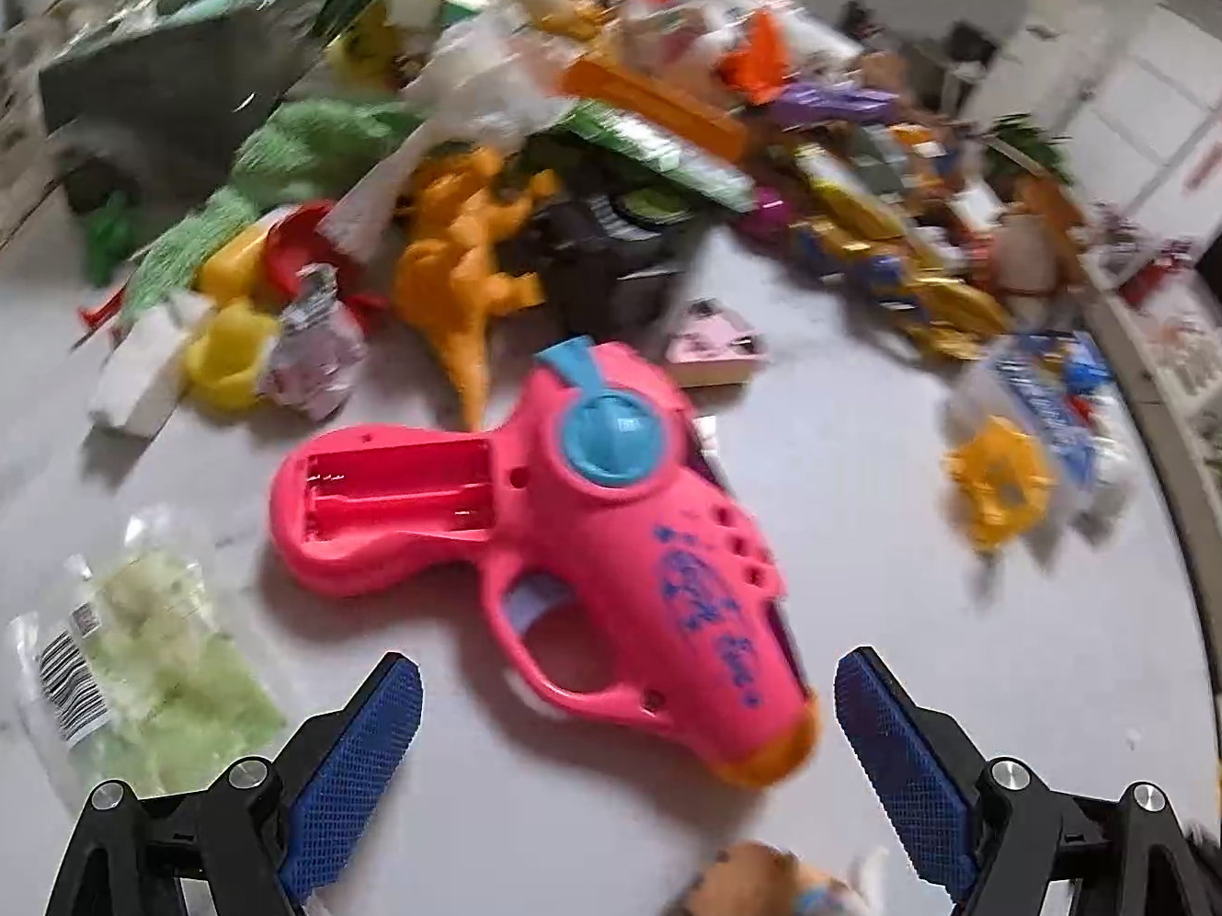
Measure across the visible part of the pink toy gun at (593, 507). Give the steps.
True span ≈ 8.0 cm
Endpoints: (516, 668), (660, 371)
Apparent span = sqrt((660 - 516)^2 + (668 - 371)^2) = 330 px
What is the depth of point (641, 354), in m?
0.197
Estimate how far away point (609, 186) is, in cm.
17.4
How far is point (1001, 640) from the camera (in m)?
0.188
